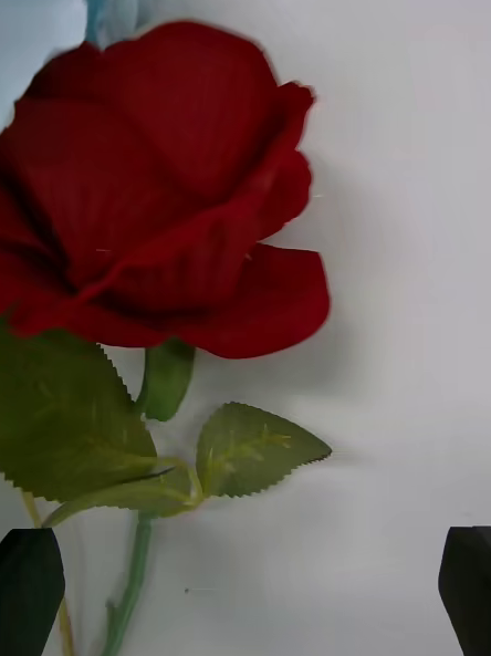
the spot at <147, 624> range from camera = 16.8 cm
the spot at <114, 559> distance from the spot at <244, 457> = 7.5 cm
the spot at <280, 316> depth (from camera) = 11.1 cm
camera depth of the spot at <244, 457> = 13.8 cm
